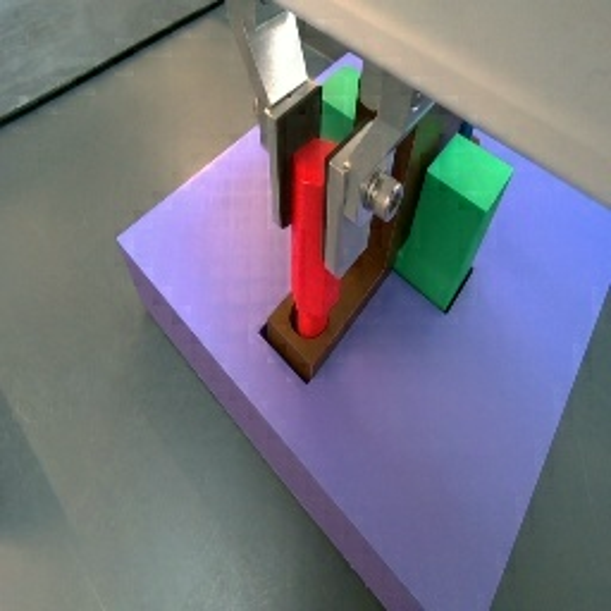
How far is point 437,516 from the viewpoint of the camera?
0.154m

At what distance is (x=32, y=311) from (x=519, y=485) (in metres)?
0.304

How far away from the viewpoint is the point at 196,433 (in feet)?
0.731

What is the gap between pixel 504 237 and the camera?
0.225 metres

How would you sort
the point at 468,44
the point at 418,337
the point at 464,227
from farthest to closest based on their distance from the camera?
1. the point at 418,337
2. the point at 464,227
3. the point at 468,44

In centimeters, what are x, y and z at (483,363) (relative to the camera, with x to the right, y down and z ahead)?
(9.3, 2.2, 18.6)

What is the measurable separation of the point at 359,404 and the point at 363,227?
0.065 metres

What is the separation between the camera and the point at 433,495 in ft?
0.518

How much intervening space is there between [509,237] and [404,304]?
0.266 feet

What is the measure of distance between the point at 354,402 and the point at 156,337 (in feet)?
0.476

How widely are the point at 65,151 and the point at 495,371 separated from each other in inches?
14.49

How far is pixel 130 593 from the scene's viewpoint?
18.5 cm

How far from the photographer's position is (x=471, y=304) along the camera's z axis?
0.665 ft

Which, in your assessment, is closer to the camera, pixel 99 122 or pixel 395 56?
pixel 395 56

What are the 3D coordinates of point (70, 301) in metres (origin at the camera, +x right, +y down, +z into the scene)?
(-0.162, -0.002, 0.263)

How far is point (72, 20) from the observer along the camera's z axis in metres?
0.378

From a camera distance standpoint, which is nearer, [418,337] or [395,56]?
[395,56]

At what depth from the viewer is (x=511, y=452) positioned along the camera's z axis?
16.7 centimetres

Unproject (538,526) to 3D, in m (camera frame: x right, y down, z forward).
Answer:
(0.132, 0.092, 0.203)

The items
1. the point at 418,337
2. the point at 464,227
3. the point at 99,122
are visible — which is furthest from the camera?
the point at 99,122

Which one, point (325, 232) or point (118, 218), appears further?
point (118, 218)

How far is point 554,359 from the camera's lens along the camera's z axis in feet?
0.618

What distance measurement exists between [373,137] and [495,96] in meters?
0.054
